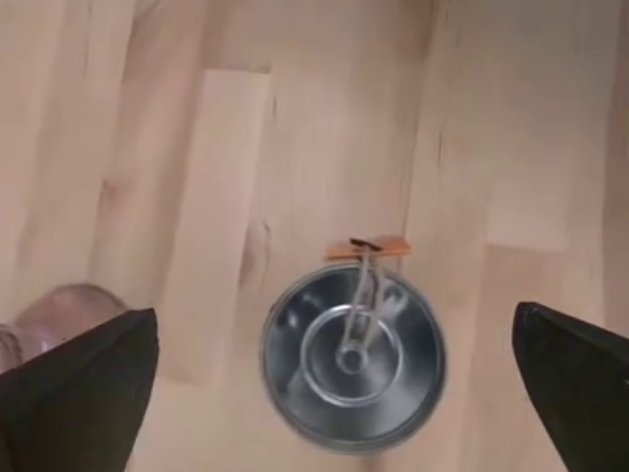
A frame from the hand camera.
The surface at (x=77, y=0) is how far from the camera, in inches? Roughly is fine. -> 12
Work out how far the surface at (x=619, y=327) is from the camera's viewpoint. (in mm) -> 286
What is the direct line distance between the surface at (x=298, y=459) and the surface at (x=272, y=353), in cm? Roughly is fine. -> 11
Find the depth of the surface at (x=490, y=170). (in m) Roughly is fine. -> 0.30
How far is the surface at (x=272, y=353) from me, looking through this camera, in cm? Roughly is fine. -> 20
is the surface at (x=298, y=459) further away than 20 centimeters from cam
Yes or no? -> yes
